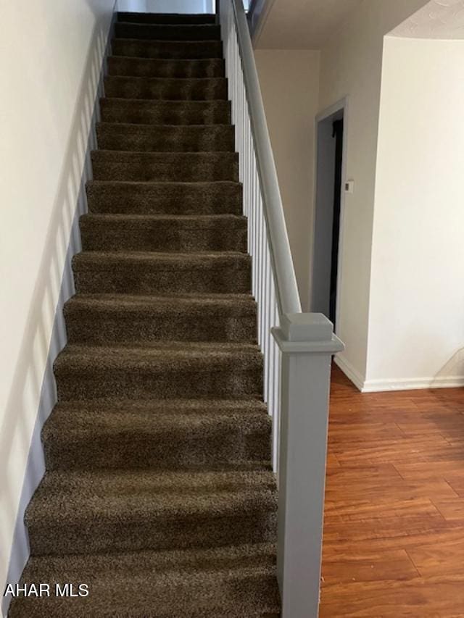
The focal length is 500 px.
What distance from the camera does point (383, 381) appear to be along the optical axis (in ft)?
11.6

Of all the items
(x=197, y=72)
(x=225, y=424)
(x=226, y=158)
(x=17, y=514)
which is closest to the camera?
(x=17, y=514)

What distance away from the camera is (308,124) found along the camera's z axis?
4.40 metres

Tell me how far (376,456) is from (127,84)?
2963 millimetres

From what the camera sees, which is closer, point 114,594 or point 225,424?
point 114,594

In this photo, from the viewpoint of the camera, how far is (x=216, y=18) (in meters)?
4.59

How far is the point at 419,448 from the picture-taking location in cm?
274

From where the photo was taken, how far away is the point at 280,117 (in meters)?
4.37

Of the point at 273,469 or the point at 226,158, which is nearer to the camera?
the point at 273,469

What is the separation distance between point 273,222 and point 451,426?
6.56 ft

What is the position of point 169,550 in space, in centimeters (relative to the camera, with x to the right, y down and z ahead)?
(-22, 83, 173)

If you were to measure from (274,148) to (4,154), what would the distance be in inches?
124

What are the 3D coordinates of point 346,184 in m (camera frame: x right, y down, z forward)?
(0.85, -0.92, 3.72)

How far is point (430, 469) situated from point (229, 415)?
4.07ft

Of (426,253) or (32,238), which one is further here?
(426,253)

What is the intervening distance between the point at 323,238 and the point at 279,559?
3344mm

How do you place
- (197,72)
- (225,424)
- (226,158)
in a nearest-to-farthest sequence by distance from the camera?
(225,424), (226,158), (197,72)

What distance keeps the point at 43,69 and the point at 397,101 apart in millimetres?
2128

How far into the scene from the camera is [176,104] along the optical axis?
3.45 m

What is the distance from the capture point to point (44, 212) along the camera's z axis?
6.61 feet

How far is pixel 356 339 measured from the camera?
12.0 ft

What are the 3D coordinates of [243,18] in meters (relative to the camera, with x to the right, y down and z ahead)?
(0.06, -1.59, 2.76)

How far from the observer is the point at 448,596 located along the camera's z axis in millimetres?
1776
